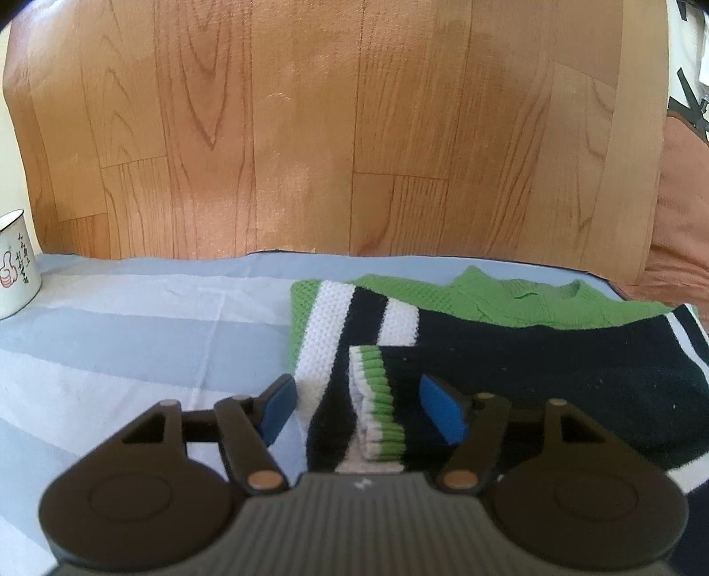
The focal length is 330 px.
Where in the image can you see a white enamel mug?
(15, 262)

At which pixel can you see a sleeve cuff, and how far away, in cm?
(376,398), 14.2 cm

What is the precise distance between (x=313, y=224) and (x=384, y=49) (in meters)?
0.18

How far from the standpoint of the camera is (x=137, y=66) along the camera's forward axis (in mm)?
183

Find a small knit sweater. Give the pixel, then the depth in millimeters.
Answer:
[531,350], 180 millimeters

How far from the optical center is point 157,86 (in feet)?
0.67

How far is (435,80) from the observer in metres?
0.23

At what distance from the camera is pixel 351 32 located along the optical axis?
198 millimetres

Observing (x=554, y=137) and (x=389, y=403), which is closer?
(x=389, y=403)

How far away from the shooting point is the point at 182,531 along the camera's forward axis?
4.2 cm

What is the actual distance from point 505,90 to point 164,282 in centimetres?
35.6

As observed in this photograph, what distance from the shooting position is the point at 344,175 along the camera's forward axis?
0.28m

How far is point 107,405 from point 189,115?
245 millimetres

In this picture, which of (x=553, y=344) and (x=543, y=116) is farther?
(x=543, y=116)

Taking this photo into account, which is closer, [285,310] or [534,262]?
[285,310]

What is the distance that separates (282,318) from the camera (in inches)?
9.21

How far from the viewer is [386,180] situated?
28.8 cm

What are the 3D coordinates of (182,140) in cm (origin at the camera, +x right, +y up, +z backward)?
(-16.6, 15.1, -24.4)

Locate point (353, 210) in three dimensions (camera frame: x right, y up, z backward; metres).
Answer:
(-0.008, 0.088, -0.303)

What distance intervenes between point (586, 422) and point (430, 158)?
0.26 meters
